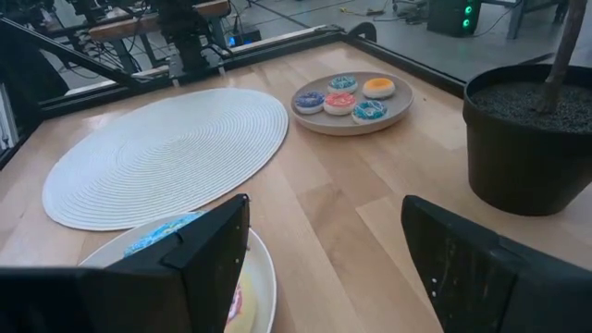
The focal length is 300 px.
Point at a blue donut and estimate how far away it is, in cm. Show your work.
Pixel: (371, 109)
Endpoints: (354, 110), (386, 110)
Size in pixels = 386 - 354 = 32 px
Real size ≈ 4.4 cm
Distance from the camera = focal length · real size / size in pixels = 300 · 4.4 / 32 = 41.2 cm
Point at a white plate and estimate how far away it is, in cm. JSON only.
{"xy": [257, 266], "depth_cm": 24.7}
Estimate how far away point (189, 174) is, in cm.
39.4
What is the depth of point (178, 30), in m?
0.632
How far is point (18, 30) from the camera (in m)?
0.555
